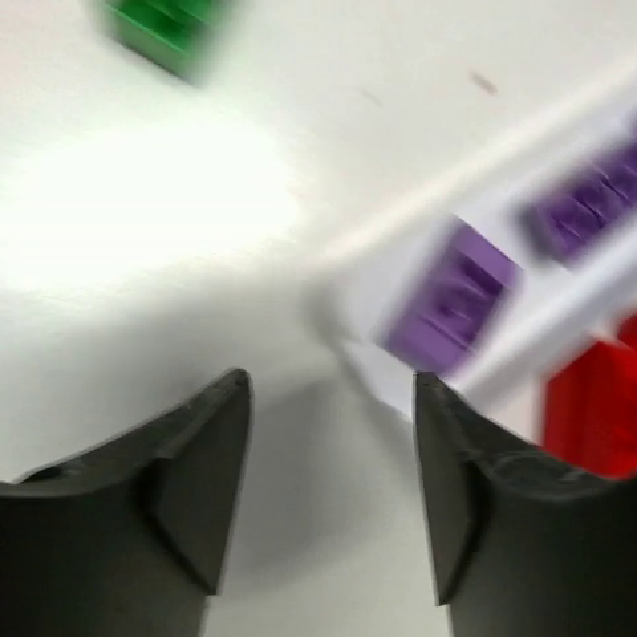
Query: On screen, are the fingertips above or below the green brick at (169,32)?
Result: below
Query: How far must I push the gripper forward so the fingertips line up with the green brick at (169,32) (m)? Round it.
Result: 0.10 meters
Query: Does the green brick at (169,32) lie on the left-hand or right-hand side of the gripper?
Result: left
